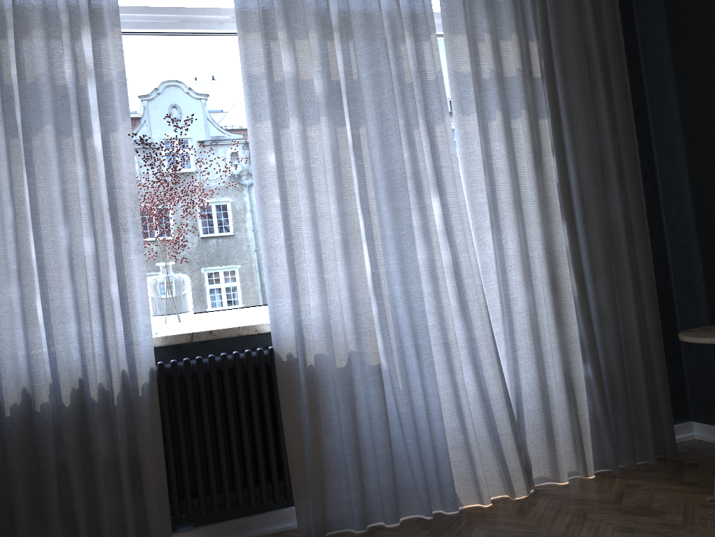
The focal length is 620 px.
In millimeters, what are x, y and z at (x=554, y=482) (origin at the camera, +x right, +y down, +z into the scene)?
(849, 882, 2674)

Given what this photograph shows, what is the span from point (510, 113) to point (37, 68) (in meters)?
1.87

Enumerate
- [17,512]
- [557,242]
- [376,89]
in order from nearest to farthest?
[17,512]
[376,89]
[557,242]

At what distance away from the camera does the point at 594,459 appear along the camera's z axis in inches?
108

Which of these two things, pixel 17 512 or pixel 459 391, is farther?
pixel 459 391

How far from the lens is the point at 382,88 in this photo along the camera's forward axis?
2530 mm

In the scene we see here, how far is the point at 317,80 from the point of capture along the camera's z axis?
2.51 m

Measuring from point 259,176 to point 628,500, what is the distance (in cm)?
188

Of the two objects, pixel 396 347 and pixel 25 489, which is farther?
pixel 396 347

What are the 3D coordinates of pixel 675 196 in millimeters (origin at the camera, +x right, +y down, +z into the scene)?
(1573, -403, 3061)

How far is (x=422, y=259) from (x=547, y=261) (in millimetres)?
607

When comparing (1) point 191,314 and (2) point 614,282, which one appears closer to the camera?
(1) point 191,314

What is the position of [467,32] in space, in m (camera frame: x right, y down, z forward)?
(0.48, -1.07, 2.70)

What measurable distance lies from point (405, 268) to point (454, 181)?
1.44 ft

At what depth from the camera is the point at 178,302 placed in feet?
8.00

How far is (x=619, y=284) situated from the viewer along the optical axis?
9.26 feet

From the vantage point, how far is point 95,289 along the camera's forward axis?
2206mm

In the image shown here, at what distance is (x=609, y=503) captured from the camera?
2.36 m

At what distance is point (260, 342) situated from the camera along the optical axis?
8.34 feet

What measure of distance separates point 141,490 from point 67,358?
1.78 ft

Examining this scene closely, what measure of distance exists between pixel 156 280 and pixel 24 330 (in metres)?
0.49

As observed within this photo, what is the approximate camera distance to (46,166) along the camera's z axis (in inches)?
86.1

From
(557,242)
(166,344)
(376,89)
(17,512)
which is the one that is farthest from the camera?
(557,242)
